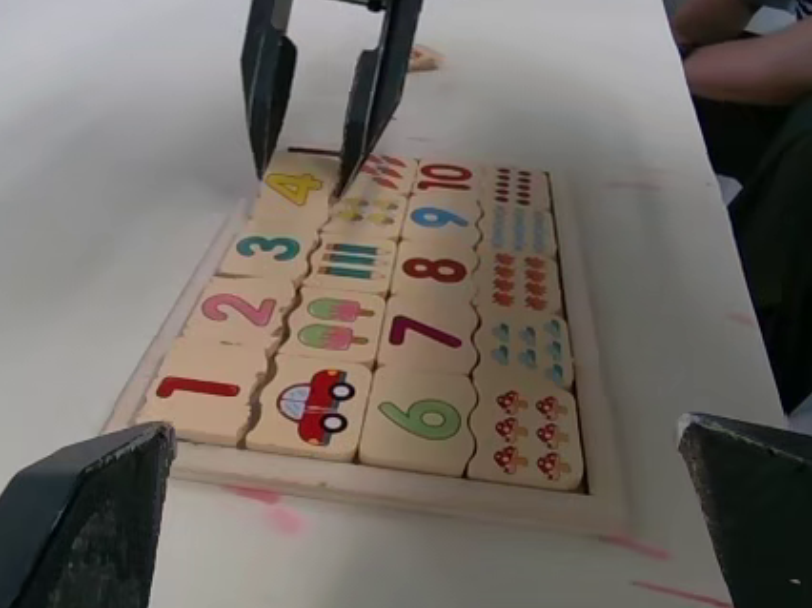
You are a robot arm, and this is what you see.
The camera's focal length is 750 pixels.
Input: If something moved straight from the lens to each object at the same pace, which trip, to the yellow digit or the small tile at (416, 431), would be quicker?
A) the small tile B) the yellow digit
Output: A) the small tile
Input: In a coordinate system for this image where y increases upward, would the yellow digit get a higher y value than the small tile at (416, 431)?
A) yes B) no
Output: A) yes
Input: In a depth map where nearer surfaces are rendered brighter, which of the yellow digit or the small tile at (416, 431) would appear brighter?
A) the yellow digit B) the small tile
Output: B) the small tile
